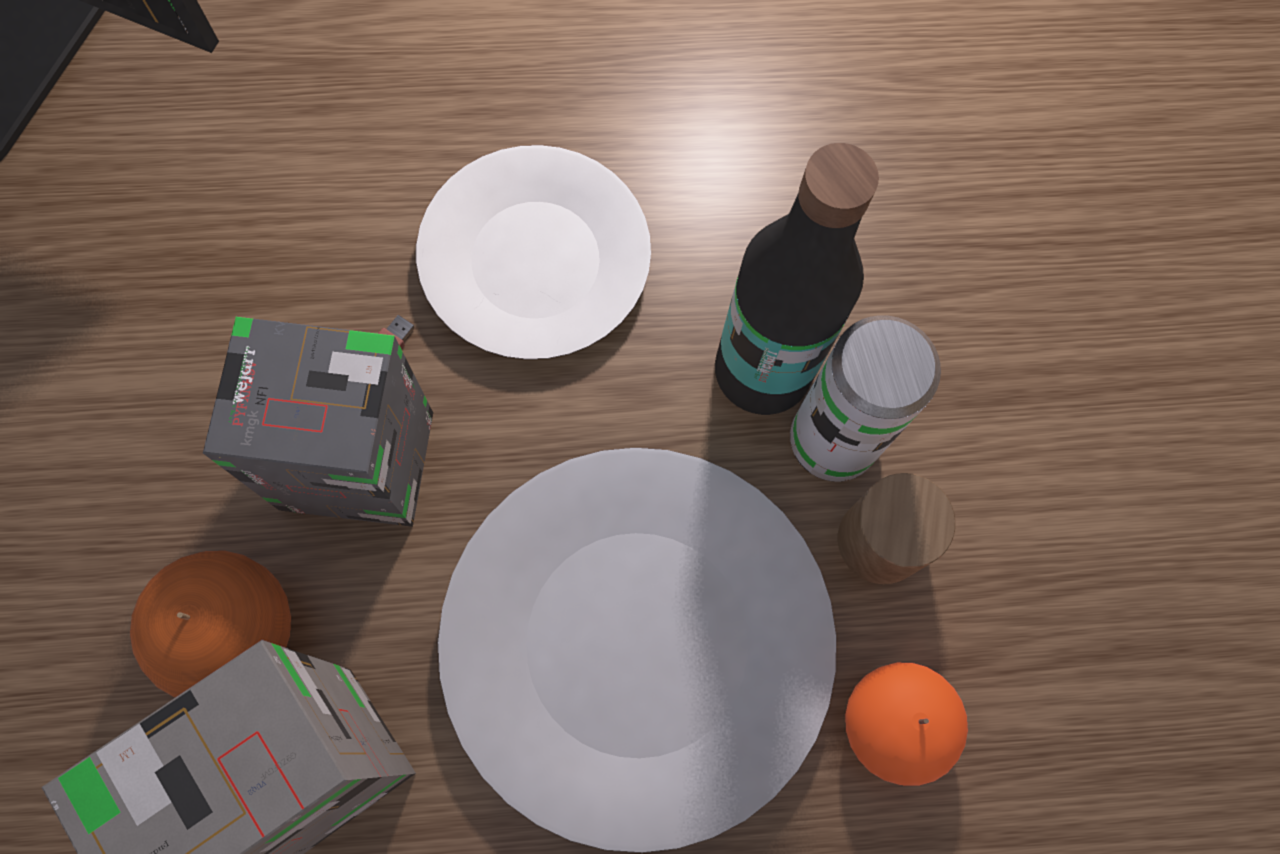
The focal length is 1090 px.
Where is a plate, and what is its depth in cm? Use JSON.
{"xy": [533, 252], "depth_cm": 67.9}
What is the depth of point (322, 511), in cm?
61.8
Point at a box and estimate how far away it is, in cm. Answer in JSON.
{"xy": [236, 764], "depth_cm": 43.5}
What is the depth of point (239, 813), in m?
0.430
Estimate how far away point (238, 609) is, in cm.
54.9
